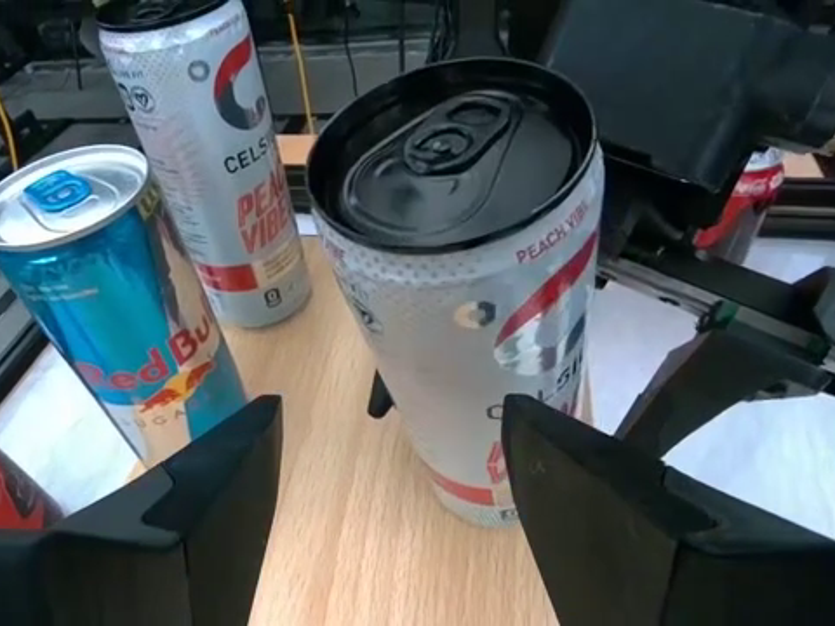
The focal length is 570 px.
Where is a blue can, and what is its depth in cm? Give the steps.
Location: (115, 280)
Edge pixels: (50, 341), (184, 254)
Span in pixels = sqrt((184 - 50)^2 + (341 - 254)^2) = 160 px
Actual span: about 4.9 cm
Distance from the camera = focal length * actual span / span in pixels = 570 * 4.9 / 160 = 17.5 cm
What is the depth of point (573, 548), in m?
0.08
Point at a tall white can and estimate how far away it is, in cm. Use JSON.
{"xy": [213, 159], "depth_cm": 22.8}
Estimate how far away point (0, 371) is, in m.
0.50
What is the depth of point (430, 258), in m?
0.10
